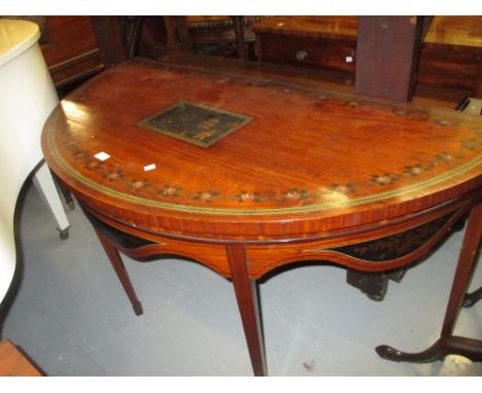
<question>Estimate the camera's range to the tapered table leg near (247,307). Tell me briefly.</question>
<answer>Looks like 2.06 m.</answer>
